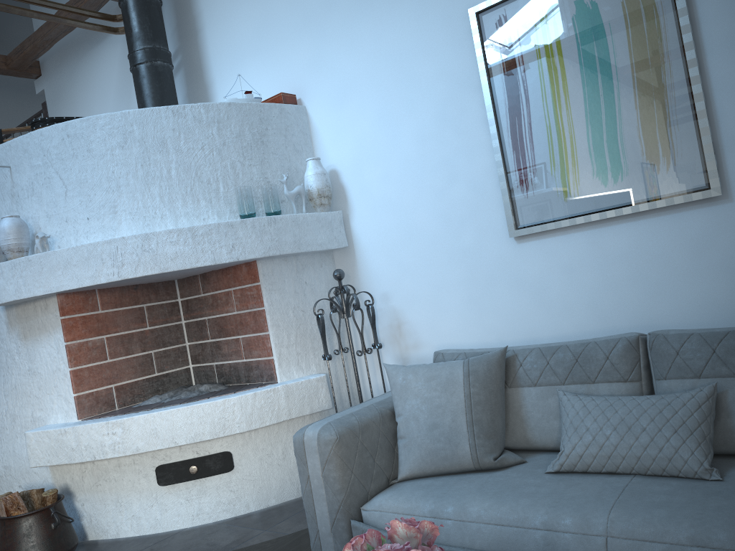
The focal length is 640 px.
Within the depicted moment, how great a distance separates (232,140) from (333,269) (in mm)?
985

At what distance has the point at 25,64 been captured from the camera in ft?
18.0

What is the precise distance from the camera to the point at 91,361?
142 inches

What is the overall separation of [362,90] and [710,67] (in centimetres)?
184

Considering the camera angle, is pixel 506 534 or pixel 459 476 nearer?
pixel 506 534

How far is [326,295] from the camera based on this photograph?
3912 mm

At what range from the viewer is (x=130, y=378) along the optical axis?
3.77m

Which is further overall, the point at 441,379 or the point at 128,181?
the point at 128,181

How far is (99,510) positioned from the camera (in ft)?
11.5

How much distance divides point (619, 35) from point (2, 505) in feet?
12.0

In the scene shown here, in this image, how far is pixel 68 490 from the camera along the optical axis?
357 cm

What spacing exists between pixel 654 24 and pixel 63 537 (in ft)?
12.1

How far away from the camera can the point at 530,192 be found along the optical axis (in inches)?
123

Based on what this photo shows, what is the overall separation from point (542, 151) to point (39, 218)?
109 inches

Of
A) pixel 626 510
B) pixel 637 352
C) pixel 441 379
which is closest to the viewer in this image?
pixel 626 510

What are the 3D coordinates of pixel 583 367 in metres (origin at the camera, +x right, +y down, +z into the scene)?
(0.82, 0.35, 2.42)

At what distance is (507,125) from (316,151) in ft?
4.32

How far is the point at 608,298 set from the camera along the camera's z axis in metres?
2.99

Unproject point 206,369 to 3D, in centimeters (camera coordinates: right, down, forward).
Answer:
(-102, 60, 402)

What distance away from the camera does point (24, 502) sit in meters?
3.30

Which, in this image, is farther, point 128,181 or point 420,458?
point 128,181

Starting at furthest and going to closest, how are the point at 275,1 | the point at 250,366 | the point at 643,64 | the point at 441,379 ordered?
the point at 275,1
the point at 250,366
the point at 643,64
the point at 441,379

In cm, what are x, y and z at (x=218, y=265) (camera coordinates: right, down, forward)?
(-83, -5, 356)
